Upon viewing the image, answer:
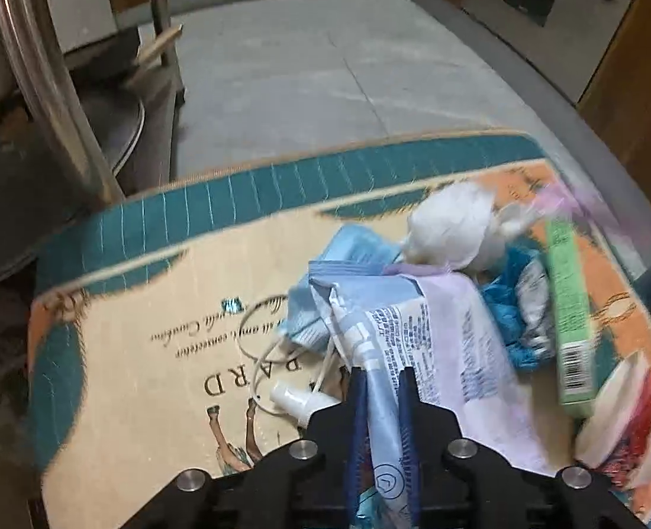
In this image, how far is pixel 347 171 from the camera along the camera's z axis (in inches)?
11.96

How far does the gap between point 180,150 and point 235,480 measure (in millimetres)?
720

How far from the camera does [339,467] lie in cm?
7.3

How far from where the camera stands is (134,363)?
217 mm

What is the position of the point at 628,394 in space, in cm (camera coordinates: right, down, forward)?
(20.2, 8.6, 17.0)

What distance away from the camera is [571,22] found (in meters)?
0.56

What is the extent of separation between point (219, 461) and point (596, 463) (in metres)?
0.24

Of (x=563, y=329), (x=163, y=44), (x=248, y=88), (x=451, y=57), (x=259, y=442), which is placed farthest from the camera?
(x=451, y=57)

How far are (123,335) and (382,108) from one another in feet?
2.31

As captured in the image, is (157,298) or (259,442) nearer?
(259,442)

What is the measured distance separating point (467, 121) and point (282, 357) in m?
0.73

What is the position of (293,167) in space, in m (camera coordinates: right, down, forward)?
(-0.029, -0.083, 0.305)

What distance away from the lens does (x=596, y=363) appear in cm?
21.2

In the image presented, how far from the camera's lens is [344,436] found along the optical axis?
8.4 cm

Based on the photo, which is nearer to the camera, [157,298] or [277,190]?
[157,298]

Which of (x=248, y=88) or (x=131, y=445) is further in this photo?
(x=248, y=88)

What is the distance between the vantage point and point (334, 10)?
3.625 feet

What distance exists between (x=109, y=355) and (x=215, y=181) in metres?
0.16

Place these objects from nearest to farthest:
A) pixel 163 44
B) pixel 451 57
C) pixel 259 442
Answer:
pixel 259 442, pixel 163 44, pixel 451 57

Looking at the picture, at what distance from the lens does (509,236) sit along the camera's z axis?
0.22 meters

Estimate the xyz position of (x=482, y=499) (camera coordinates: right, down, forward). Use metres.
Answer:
(0.029, 0.045, 0.054)

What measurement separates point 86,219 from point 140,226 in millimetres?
60

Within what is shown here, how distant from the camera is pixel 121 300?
24.0 cm
